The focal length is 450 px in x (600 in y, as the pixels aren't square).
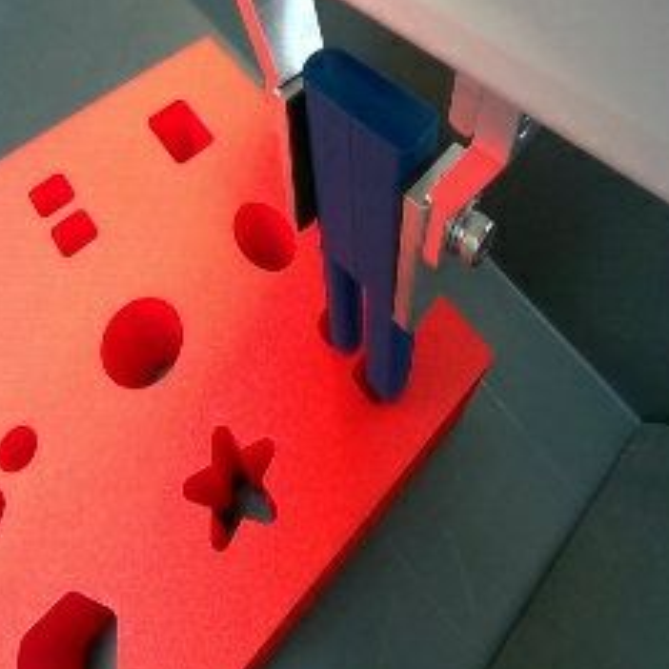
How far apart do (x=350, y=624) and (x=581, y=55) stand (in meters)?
0.192

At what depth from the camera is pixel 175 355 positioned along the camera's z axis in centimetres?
23.6

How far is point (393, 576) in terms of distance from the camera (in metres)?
0.211

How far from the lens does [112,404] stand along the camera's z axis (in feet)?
0.610

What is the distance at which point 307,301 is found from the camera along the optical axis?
0.209m

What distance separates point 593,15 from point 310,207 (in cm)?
10.4

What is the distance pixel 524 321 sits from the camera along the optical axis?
268 mm

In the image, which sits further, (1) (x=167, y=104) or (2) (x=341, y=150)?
(1) (x=167, y=104)

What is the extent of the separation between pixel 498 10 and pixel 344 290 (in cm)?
10.8

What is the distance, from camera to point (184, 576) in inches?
6.37

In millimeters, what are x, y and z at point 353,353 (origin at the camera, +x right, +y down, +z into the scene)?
(8, 6, 199)

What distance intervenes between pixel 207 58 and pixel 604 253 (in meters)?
0.243

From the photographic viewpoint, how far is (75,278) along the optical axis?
0.685 feet

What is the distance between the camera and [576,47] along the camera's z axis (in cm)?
6.3

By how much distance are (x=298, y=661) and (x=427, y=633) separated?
0.059 metres

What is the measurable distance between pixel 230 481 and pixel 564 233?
20.4 centimetres

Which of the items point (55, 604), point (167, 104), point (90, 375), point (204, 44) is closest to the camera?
point (55, 604)

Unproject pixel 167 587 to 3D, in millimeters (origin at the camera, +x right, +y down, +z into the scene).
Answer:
(-61, 69, 160)

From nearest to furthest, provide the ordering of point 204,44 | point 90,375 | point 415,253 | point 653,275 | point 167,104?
point 415,253, point 90,375, point 653,275, point 167,104, point 204,44

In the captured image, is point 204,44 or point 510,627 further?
point 204,44

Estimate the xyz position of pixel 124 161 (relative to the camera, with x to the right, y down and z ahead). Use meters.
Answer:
(-0.112, -0.069, 0.238)

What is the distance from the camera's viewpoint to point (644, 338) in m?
0.231

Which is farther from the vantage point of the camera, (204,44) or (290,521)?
(204,44)
